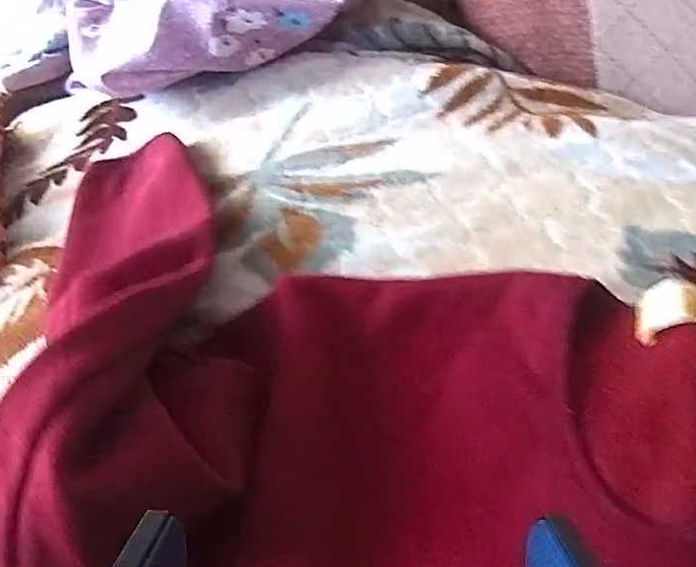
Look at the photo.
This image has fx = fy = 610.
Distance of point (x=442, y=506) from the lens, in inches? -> about 6.9 inches
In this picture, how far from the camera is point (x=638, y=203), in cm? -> about 26.5 centimetres
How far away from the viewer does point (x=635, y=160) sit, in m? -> about 0.288 metres
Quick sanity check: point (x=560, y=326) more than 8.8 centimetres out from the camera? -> yes
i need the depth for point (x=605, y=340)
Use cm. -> about 20.6 centimetres
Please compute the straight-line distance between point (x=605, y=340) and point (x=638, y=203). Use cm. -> about 9.6 centimetres
